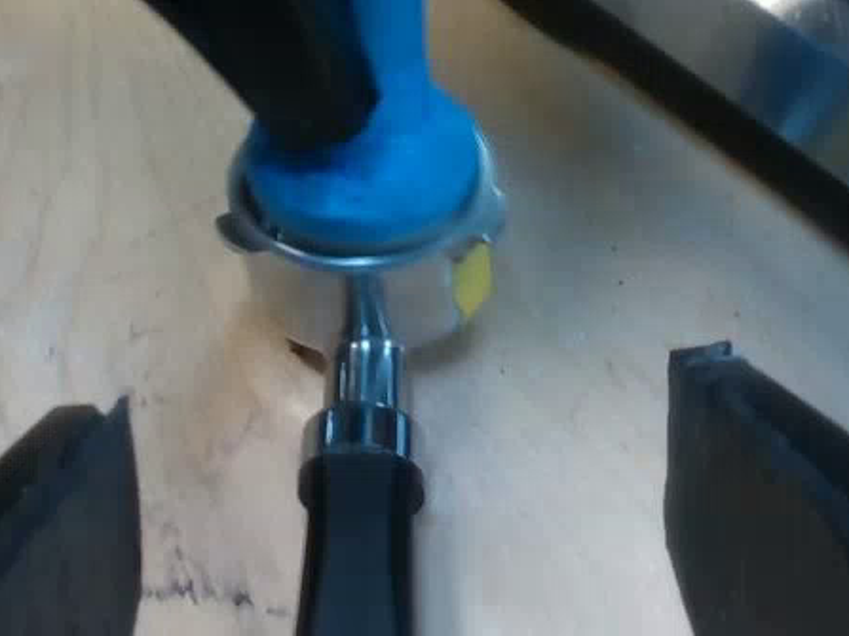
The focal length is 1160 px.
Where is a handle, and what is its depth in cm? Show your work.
Pixel: (363, 498)
Edge pixels: (305, 543), (410, 544)
Apparent span = √((410 − 305)² + (544 − 543)²) = 105 px
Actual span ≈ 2.0 cm
Depth = focal length × actual span / apparent span = 1160 × 2.0 / 105 = 22.1 cm
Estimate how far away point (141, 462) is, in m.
0.257
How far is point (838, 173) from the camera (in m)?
0.269
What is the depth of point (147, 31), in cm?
35.0
